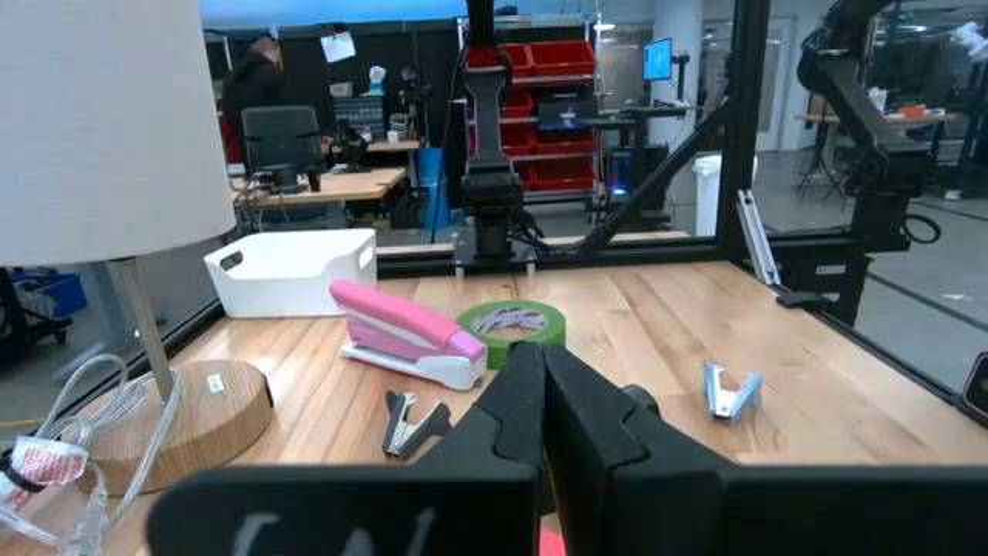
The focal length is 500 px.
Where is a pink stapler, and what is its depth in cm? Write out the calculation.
Position in the image: (406, 339)
Endpoints: (395, 369), (415, 304)
Size in pixels = √((415 - 395)² + (369 - 304)²) = 68 px
True size ≈ 6.6 cm
Depth = focal length × true size / size in pixels = 500 × 6.6 / 68 = 48.5 cm
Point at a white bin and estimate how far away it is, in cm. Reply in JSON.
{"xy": [294, 254], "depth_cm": 73.5}
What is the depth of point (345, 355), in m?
0.53
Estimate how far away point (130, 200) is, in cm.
29.7
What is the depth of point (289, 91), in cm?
497.0
